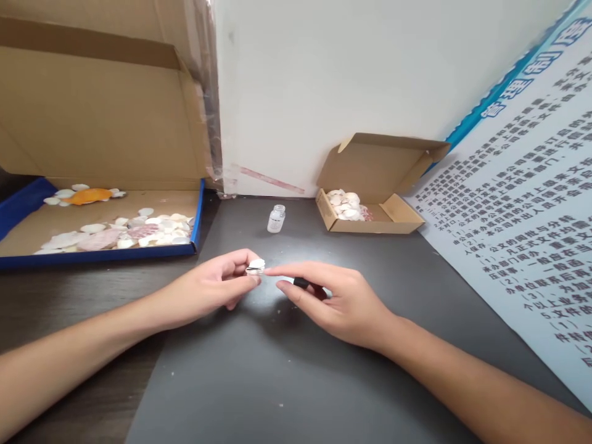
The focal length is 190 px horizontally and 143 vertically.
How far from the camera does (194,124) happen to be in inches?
11.35

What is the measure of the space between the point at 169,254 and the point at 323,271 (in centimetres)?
21.9

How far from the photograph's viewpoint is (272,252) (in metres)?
0.302

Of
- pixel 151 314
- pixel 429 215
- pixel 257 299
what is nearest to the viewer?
pixel 151 314

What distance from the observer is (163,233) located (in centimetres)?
25.2

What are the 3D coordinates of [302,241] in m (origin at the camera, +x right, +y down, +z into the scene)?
(0.011, 0.044, 0.335)

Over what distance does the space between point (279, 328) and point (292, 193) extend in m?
0.315

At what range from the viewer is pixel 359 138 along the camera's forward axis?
0.304 m

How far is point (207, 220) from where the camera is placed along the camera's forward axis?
13.00 inches

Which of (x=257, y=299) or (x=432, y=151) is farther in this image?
(x=432, y=151)

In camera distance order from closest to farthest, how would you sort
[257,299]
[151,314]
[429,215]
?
[151,314], [257,299], [429,215]

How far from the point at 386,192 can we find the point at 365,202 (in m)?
0.051

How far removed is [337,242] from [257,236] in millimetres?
142

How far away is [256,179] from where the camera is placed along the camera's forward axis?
37.1 centimetres

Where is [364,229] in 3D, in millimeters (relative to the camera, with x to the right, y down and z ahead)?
(126, 19, 377)

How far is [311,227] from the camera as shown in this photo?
36.9 centimetres

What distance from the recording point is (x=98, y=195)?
312mm

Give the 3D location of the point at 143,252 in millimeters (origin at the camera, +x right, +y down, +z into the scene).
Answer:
(-215, 57, 254)

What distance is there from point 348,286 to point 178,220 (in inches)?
10.93

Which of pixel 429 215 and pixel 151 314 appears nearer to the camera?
pixel 151 314

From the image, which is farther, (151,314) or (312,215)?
(312,215)

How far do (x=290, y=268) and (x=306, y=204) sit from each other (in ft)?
0.887

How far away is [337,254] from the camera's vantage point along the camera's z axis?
325 mm
